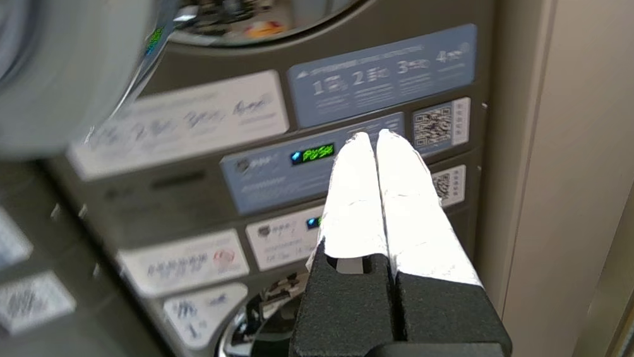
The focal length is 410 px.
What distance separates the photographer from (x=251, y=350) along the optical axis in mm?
874

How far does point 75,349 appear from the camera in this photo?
780 millimetres

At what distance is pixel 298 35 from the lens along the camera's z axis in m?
0.514

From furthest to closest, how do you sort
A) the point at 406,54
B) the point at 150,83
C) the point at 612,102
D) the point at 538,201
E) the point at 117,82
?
the point at 538,201 → the point at 612,102 → the point at 406,54 → the point at 150,83 → the point at 117,82

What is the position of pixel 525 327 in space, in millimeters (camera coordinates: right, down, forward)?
(568, 406, 1101)

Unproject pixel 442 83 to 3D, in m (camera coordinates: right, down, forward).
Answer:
(0.193, -0.147, 0.616)

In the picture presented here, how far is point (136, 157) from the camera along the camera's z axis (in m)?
0.568

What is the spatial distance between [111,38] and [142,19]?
1.07 inches

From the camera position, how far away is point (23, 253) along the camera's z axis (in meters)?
0.644

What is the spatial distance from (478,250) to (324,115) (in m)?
0.600

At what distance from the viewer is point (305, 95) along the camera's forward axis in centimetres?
56.4

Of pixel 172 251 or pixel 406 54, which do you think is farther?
pixel 172 251

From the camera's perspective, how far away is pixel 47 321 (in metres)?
0.725

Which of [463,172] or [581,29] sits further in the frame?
[463,172]

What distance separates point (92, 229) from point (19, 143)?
33.2 centimetres

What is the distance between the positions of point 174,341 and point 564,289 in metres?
0.935

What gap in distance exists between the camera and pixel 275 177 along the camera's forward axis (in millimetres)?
631

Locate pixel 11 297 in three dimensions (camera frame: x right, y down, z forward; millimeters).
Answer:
(-478, 186, 678)

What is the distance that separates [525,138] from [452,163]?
15.1 centimetres

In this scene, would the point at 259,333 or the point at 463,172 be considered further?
the point at 259,333

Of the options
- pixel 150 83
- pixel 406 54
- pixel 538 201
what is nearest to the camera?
pixel 150 83

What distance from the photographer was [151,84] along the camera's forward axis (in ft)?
1.678

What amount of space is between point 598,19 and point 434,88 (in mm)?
258
